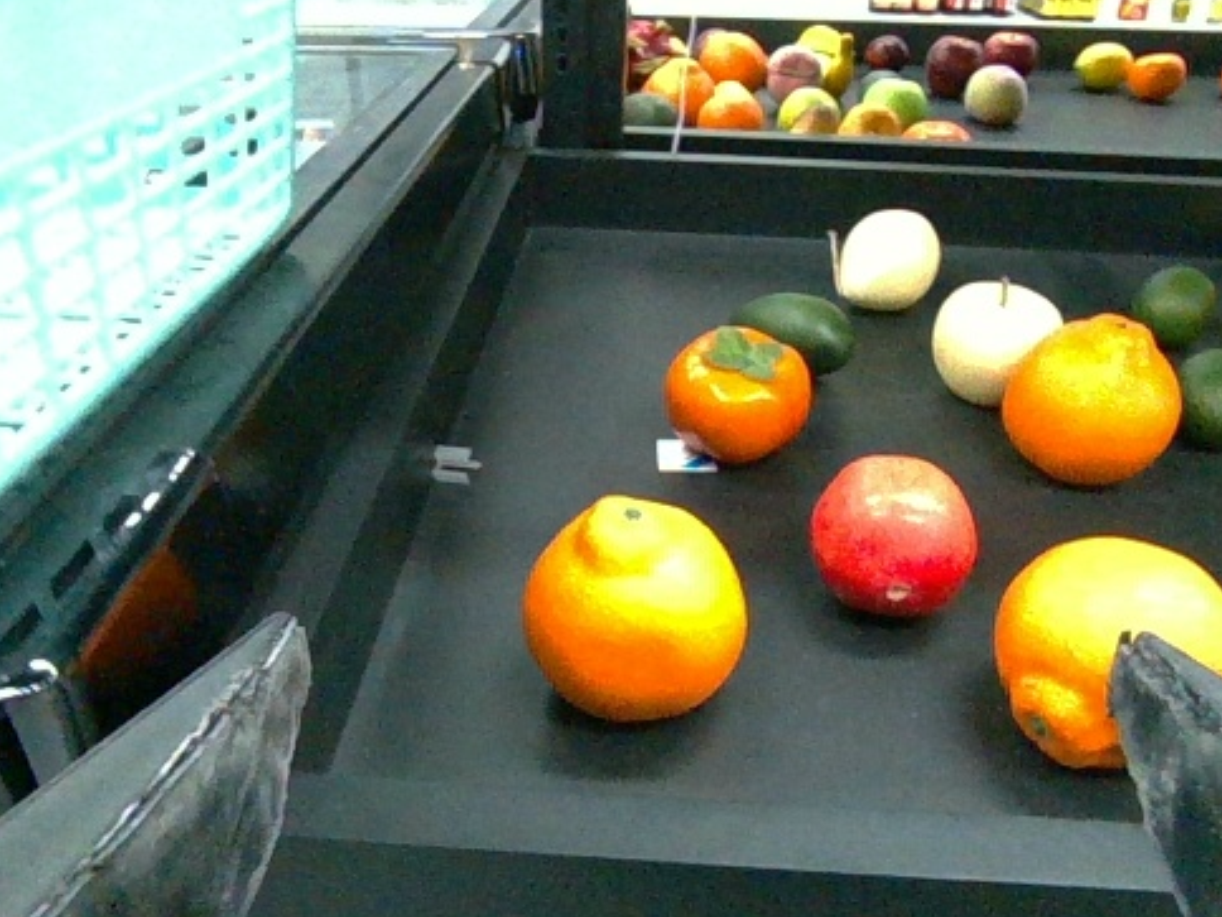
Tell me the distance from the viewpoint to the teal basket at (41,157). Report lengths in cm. 27.4 cm
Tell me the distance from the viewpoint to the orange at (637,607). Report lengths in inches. 15.8 in
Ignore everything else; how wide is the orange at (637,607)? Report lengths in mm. 93 mm
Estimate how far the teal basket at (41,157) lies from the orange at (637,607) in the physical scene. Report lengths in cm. 25.3 cm
